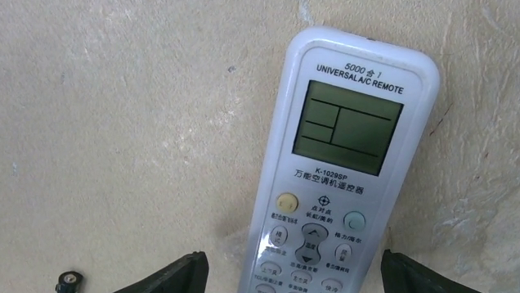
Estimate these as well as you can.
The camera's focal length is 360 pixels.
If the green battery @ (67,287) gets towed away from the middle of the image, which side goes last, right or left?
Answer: right
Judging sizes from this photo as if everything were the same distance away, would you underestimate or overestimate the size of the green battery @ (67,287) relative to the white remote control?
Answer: underestimate
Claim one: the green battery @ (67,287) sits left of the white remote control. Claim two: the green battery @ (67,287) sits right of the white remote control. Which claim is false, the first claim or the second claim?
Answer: the second claim
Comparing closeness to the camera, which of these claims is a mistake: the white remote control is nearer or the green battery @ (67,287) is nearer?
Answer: the green battery is nearer
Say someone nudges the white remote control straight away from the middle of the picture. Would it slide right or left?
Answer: right
